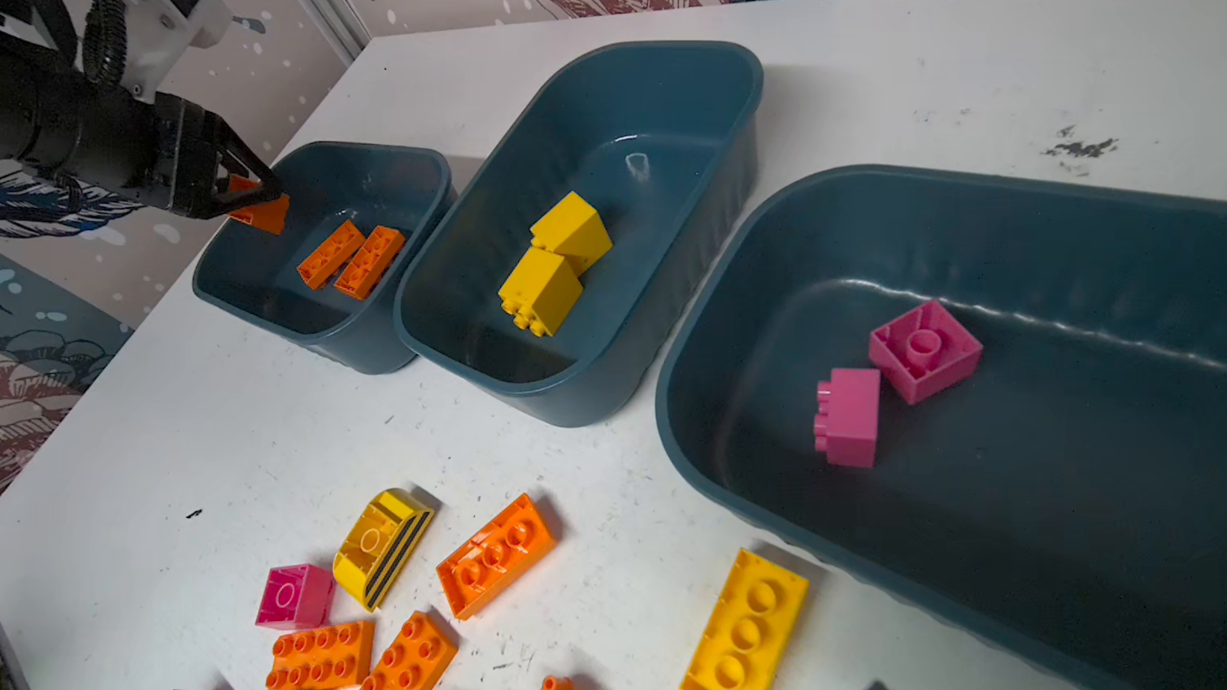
Would you say the magenta brick at x=294, y=607 is wider than 5.2 centimetres? Return a boolean.
Answer:
False
Does moving the pink lego at x=923, y=349 to where the small orange brick at x=348, y=285 is mean moving it farther from the camera or closer to the camera?
Answer:
Farther.
Which way does the yellow oblong lego at x=728, y=682 need to move relative to the camera to reach the small orange brick at x=348, y=285, farther or closer?
Answer:
Farther.
Compared with the yellow oblong lego at x=728, y=682, which side is the pink lego at x=923, y=349 on in the image, left or right?
Answer:
Right.
In the wrist camera image, does the magenta brick at x=294, y=607 need to be moved right or left to be at the pink lego at x=923, y=349?
Answer:
Right.
